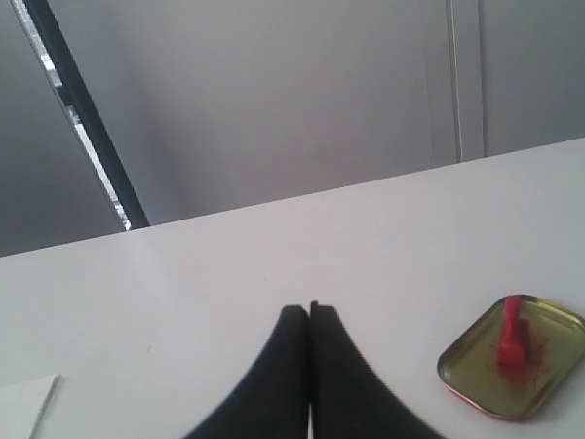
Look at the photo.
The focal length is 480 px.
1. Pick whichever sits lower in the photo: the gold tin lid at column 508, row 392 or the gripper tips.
the gold tin lid at column 508, row 392
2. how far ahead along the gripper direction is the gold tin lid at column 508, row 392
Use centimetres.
~20.5 centimetres
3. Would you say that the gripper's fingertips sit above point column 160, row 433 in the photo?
yes
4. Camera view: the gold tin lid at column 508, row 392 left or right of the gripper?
right
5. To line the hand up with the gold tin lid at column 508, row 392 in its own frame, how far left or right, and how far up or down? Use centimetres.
right: 16.0 centimetres and down: 19.3 centimetres
